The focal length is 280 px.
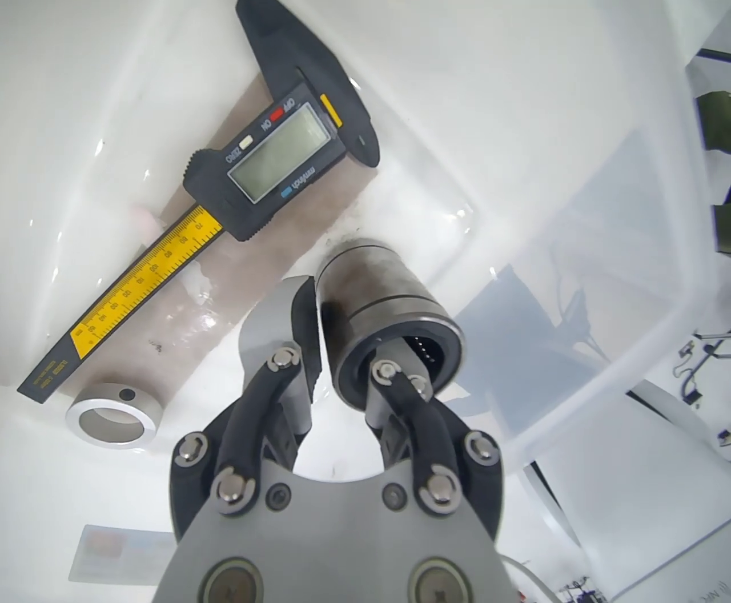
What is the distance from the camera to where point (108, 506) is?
22.8 cm

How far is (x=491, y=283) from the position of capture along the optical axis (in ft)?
0.580

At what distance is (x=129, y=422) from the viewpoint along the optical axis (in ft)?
0.571

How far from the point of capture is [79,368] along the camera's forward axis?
14.7 cm

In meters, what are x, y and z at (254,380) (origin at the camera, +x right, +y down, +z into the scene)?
(-0.030, 0.025, 0.089)

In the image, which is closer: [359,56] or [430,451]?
[430,451]

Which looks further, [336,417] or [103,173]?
[336,417]

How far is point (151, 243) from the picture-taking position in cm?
12.3

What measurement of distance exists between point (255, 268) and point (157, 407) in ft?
0.371

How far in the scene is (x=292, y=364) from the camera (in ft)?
0.306

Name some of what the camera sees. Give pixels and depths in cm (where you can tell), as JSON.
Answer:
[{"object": "steel linear bearing", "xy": [382, 309]}, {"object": "black digital caliper", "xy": [267, 155], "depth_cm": 9.9}, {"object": "silver shaft collar", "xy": [110, 414]}, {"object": "clear plastic bin", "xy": [572, 170]}]

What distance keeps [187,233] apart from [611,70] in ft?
0.728

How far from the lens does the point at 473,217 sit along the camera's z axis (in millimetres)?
150

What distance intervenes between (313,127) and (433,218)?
0.255 ft

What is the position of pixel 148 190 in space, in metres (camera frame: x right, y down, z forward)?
(-0.084, -0.049, 0.113)

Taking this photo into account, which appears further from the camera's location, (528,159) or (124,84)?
(528,159)

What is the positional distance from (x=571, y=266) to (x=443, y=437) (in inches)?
7.15

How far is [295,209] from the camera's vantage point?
5.01 inches
